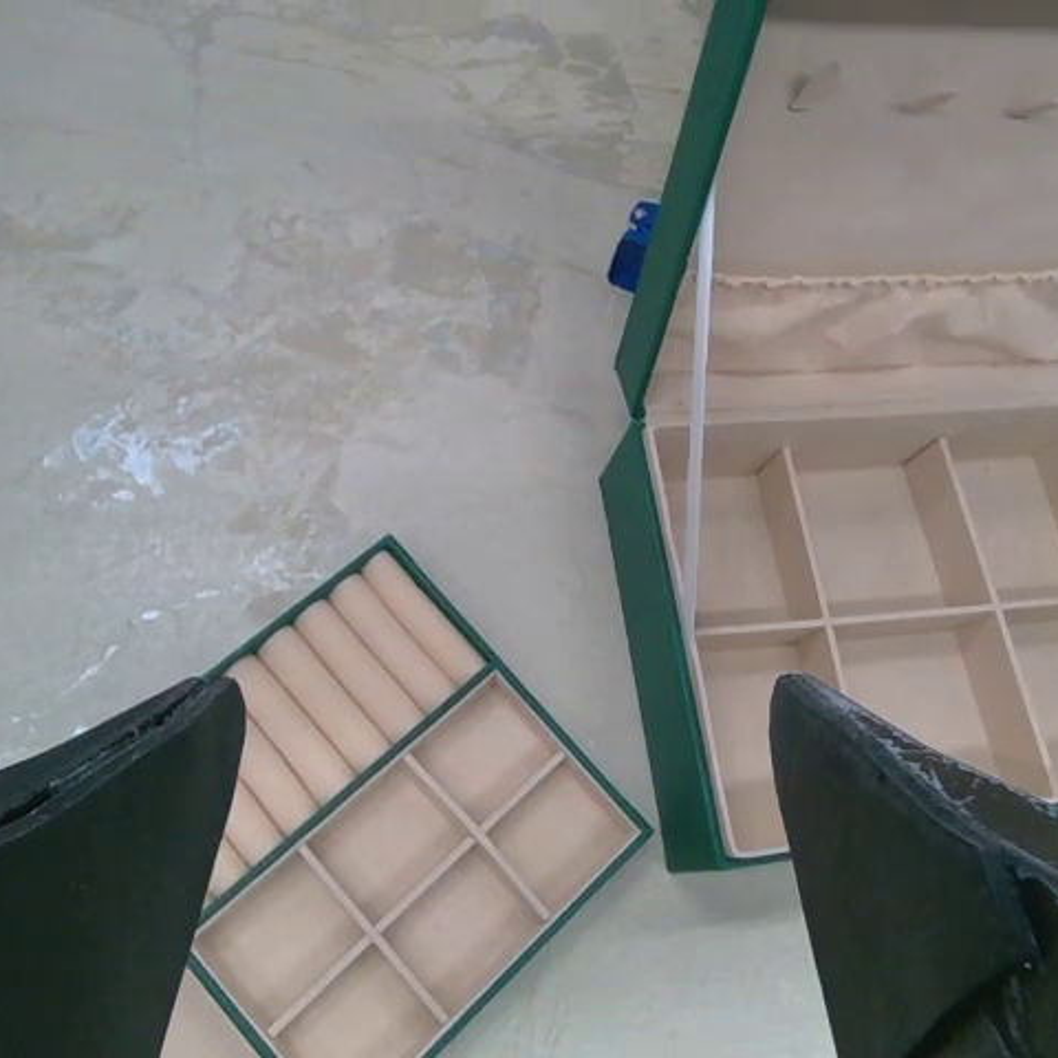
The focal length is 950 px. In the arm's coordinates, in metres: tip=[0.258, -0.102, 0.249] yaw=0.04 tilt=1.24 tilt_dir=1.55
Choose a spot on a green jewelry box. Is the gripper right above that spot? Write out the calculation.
Green jewelry box: pixel (975, 175)
Spot straight below the gripper: (420, 838)
Gap right in the image ≈ 0.172 m
Gap up in the image ≈ 0.210 m
Image right, in the arm's axes = (cos(yaw), sin(yaw)) = (cos(0.04), sin(0.04)) = (0.999, 0.040)
Image up, in the arm's axes = (-sin(yaw), cos(yaw)) = (-0.040, 0.999)
Move = gap right × image right + gap up × image up = 0.172 × (0.999, 0.040) + 0.210 × (-0.040, 0.999) = (0.163, 0.217) m
Target = tip + move = (0.258, -0.102) + (0.163, 0.217) = (0.421, 0.115) m
Distance to move = √(0.163² + 0.217²) = 0.271 m
Lined up (within 0.02 m)? 0.271 ≥ 0.02, so no
